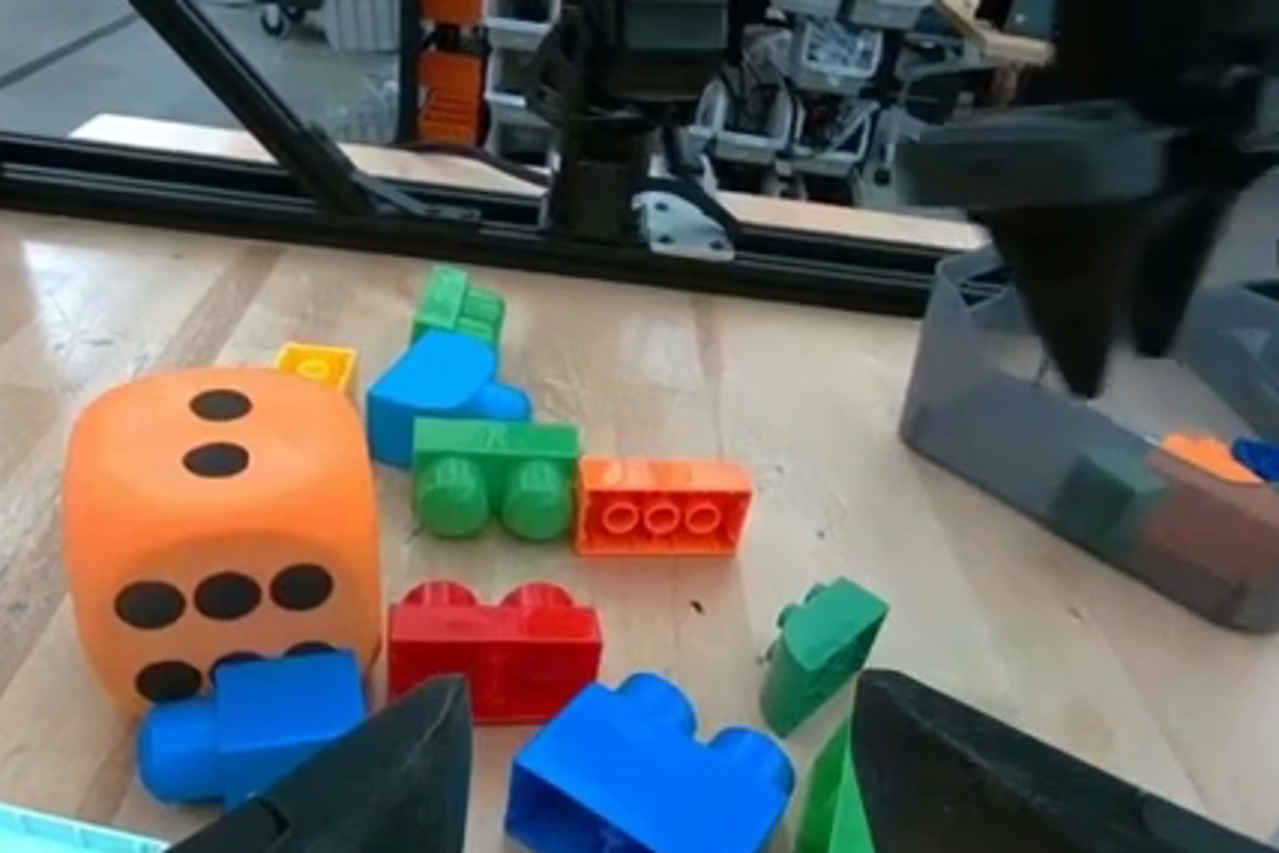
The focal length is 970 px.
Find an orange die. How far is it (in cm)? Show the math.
Pixel: (217, 531)
Edge pixels: (65, 551), (375, 520)
Apparent size = √((375 − 65)² + (551 − 520)²) = 312 px
Real size ≈ 7.8 cm
Distance = focal length × real size / apparent size = 970 × 7.8 / 312 = 24.2 cm
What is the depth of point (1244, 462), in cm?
40.7
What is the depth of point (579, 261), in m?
0.565
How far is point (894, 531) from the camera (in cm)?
40.7
